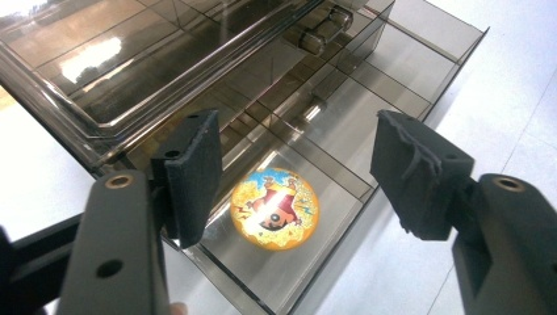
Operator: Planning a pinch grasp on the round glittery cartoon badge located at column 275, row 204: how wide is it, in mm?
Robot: 41 mm
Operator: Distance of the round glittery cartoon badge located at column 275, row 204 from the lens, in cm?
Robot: 13.7 cm
